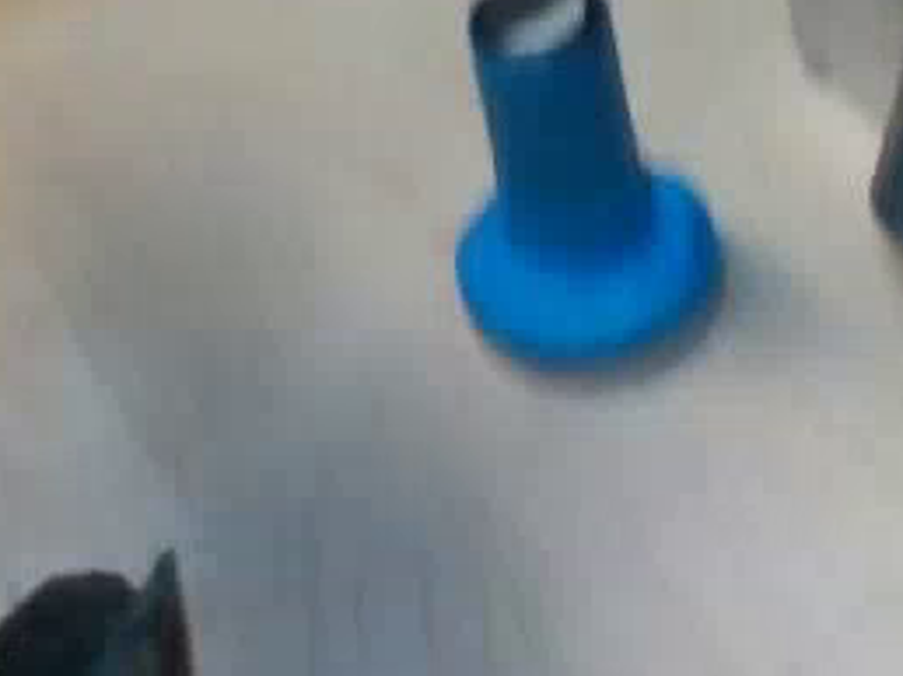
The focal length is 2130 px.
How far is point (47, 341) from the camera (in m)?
0.423
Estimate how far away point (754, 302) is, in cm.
40.7
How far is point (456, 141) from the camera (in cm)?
45.0
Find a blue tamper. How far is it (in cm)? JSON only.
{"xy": [579, 194], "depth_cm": 38.2}
